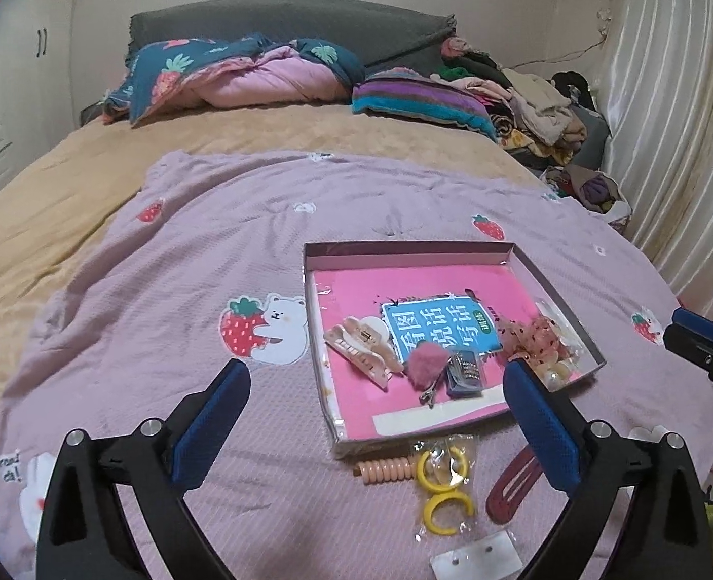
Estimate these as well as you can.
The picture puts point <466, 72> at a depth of 1384 mm.
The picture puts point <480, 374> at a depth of 268 mm.
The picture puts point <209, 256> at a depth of 353 mm.
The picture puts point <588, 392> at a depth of 271 mm.
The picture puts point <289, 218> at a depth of 436 mm.
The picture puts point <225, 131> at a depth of 786 mm.
